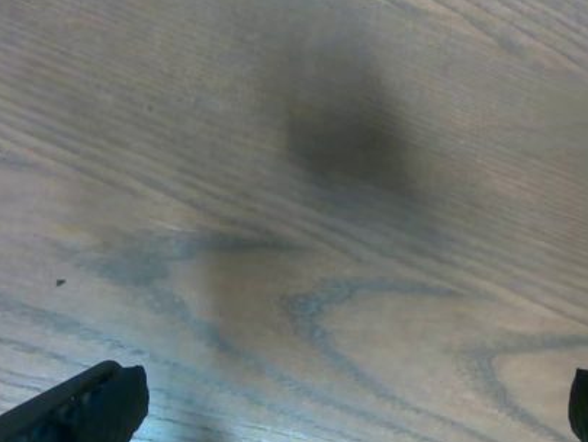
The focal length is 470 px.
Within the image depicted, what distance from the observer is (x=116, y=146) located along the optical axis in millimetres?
277

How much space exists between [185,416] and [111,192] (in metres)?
0.125

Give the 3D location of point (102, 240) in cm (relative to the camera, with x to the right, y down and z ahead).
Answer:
(-10.0, 1.0, 26.5)

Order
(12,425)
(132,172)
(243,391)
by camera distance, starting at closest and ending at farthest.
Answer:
(12,425)
(243,391)
(132,172)

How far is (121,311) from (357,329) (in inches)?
4.98

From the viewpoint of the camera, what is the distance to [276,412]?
0.254 metres

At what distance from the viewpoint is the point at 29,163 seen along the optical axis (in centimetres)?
27.1

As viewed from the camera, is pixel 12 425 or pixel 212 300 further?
pixel 212 300

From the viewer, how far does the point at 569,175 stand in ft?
1.002

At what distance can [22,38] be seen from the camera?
28.6 centimetres

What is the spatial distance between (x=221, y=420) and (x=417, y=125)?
0.687 feet

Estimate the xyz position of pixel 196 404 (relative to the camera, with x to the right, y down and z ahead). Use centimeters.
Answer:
(-4.9, 9.5, 25.2)

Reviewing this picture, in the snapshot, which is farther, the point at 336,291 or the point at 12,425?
the point at 336,291

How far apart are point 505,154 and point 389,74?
9.5 cm

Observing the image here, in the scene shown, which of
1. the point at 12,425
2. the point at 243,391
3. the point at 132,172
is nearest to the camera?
the point at 12,425

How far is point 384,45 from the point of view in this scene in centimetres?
31.2

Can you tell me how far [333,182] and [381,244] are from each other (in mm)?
48

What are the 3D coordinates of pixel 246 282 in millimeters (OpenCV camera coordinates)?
(-25, 34, 268)

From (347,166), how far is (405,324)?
102 millimetres

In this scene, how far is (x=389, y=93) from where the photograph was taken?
0.304 metres

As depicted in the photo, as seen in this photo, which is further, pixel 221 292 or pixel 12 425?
pixel 221 292

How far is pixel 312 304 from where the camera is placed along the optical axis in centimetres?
26.9

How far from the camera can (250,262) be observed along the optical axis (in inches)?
10.65
